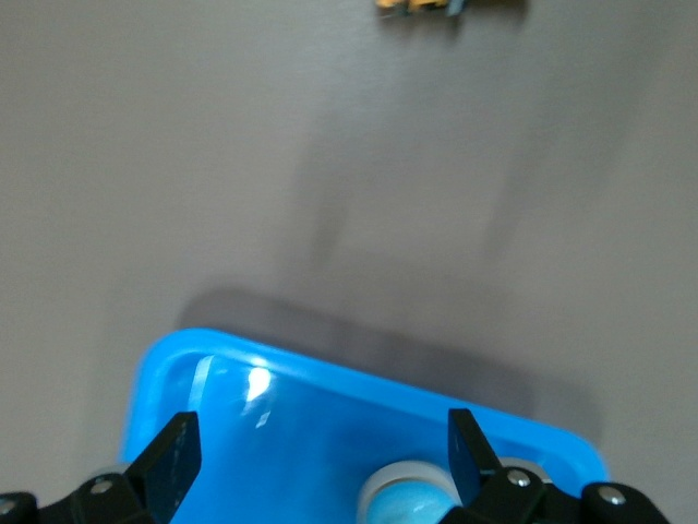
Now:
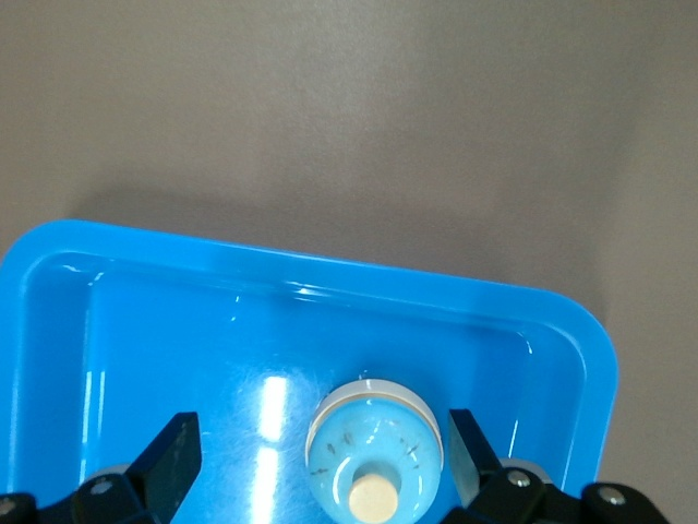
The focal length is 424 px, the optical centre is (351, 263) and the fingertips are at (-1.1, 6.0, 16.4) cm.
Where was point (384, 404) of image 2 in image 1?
[424, 485]
